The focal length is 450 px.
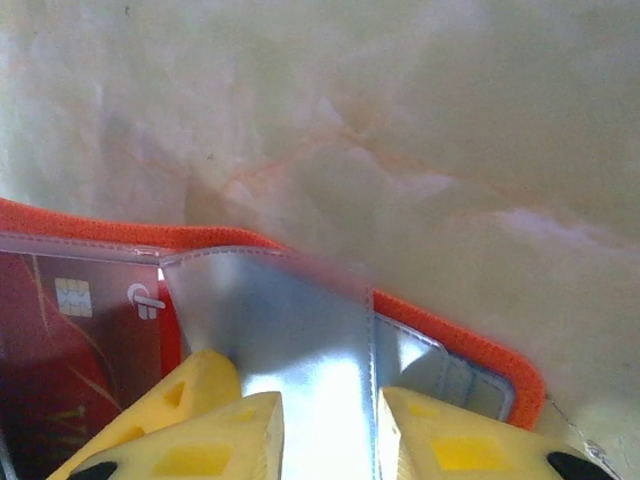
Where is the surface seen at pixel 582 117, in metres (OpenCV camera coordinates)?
(0.037, -0.018, 0.063)

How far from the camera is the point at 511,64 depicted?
6.6 cm

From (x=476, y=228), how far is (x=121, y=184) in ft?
0.356

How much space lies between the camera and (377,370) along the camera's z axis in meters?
0.096

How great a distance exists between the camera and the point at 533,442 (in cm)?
6.7

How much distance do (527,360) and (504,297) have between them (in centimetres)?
1.2

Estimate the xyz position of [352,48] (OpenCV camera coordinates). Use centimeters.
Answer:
(0.6, -3.5, 8.0)

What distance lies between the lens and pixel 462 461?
0.073 metres

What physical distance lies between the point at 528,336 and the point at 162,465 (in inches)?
2.49

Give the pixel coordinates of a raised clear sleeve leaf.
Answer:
(308, 338)

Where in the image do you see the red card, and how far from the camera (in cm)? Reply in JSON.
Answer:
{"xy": [56, 350], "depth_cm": 11.9}

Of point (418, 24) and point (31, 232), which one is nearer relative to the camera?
point (418, 24)

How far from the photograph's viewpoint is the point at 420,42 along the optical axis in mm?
73

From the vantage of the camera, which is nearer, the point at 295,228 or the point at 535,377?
the point at 535,377

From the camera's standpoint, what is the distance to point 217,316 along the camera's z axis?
0.364 ft

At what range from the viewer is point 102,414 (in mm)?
127

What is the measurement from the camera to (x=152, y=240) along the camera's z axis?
0.114 meters

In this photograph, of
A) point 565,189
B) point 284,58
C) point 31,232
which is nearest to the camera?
point 565,189
